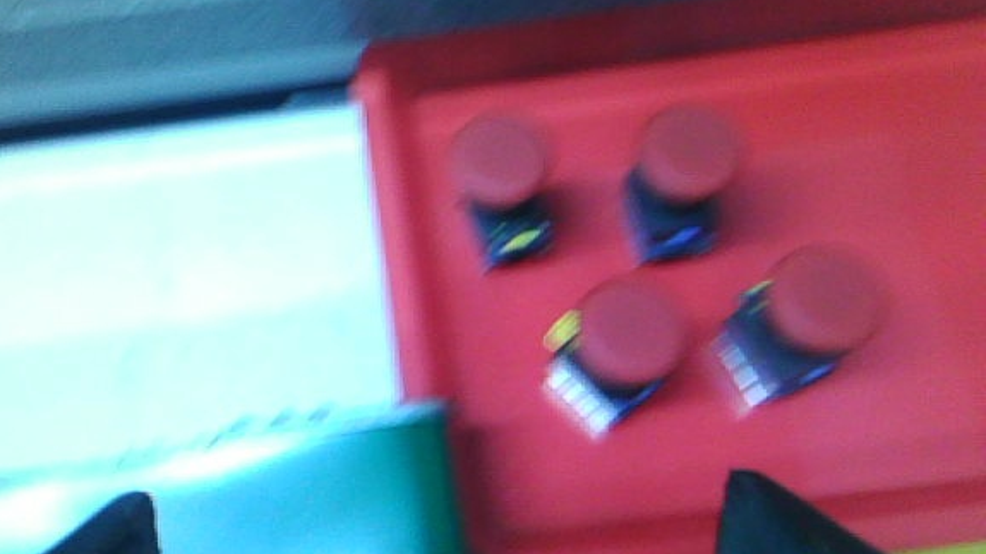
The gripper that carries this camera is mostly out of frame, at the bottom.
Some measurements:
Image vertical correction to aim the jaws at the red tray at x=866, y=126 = up
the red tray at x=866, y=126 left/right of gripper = right
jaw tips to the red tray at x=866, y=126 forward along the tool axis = 0.294 meters
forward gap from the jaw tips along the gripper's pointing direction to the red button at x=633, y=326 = 0.167 meters
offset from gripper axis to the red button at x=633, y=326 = right: 0.064 meters, down: 0.032 meters
